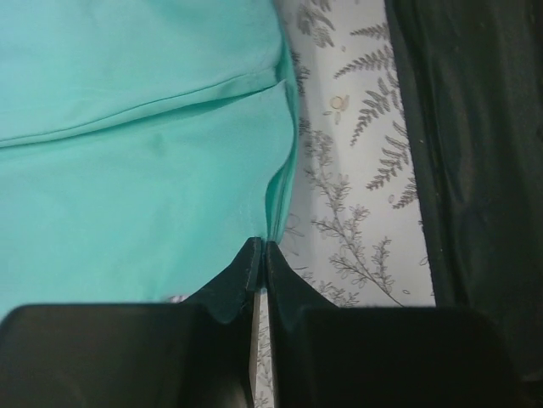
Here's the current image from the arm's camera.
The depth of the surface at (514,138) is 19.6 cm.
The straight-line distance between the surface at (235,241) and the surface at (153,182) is 6.6 cm.
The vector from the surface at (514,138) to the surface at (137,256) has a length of 24.4 cm.
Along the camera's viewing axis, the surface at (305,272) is 20.9 cm out.
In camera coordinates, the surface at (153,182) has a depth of 21.4 cm.
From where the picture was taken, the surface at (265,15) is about 20.4 cm away.
